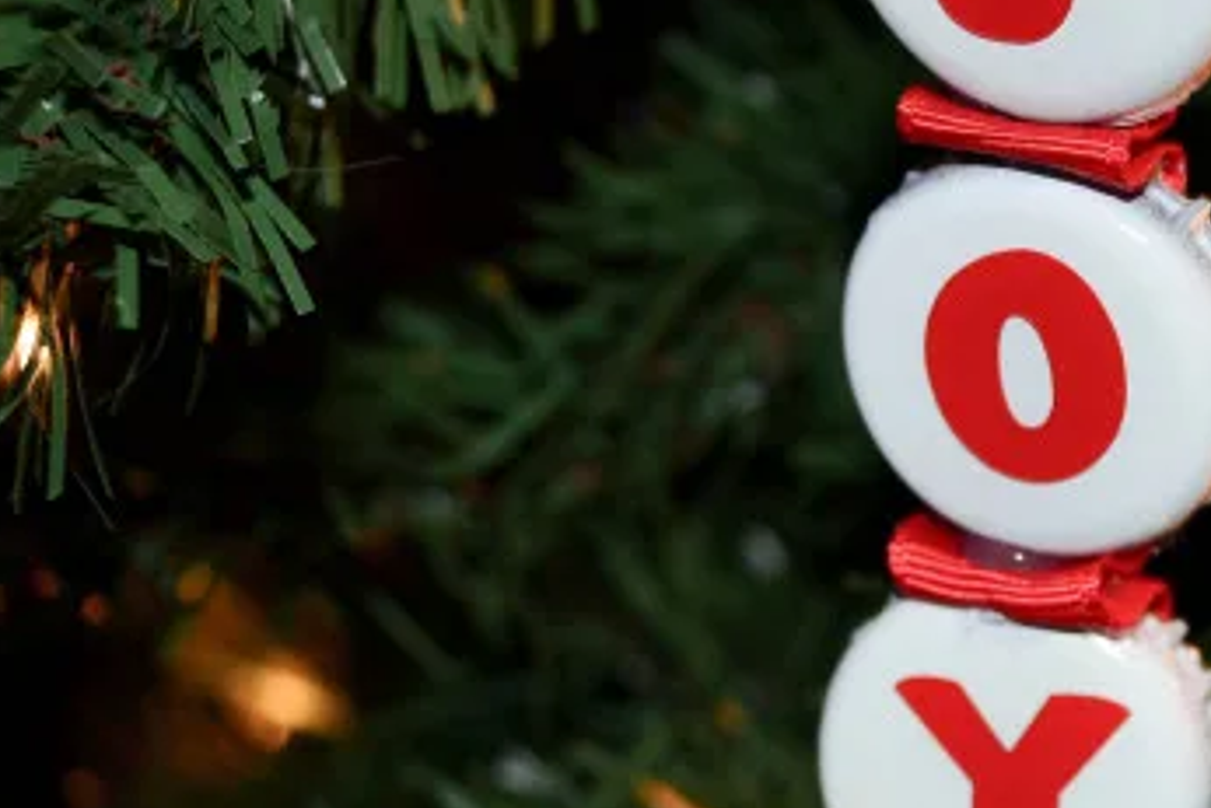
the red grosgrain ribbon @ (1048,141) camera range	23.9 cm
